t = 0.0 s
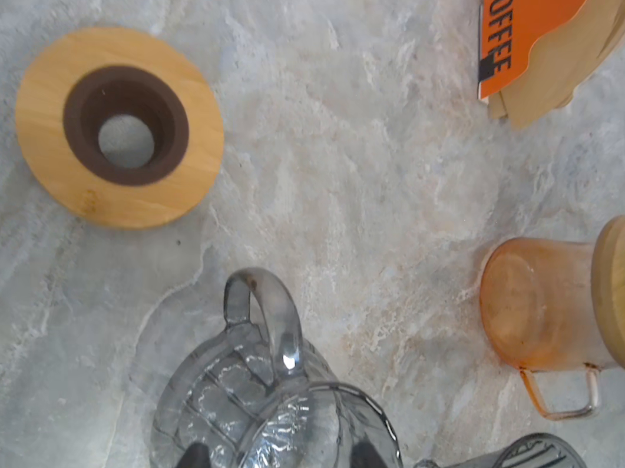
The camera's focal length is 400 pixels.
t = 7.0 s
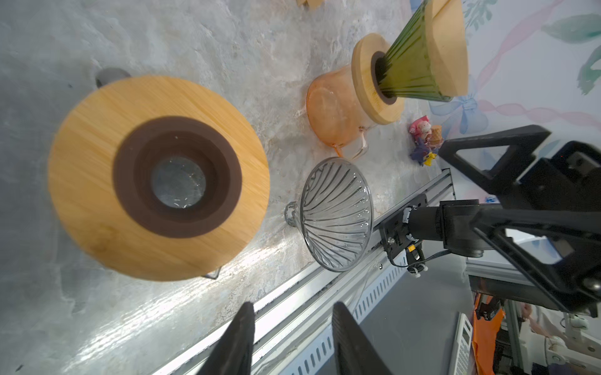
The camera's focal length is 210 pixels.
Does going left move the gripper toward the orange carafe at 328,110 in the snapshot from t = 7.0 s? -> No
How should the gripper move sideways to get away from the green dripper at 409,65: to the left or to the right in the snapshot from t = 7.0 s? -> Left
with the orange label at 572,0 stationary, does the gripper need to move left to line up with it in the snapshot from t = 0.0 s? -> No
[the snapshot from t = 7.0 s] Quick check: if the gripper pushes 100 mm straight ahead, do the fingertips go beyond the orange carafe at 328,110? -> No
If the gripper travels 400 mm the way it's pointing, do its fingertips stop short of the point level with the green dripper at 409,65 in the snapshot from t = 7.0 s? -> No
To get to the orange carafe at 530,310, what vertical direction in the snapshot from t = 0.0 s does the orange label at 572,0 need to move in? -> Down
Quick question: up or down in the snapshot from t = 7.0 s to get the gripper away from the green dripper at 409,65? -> Down
